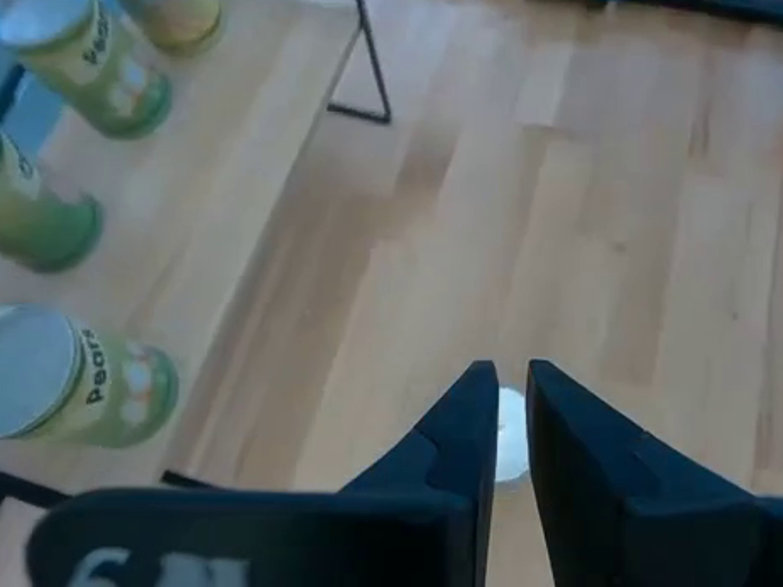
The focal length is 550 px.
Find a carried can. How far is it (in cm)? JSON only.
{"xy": [48, 17], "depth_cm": 33.6}
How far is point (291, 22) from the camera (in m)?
0.449
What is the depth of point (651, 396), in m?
0.484
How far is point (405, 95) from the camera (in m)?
0.602
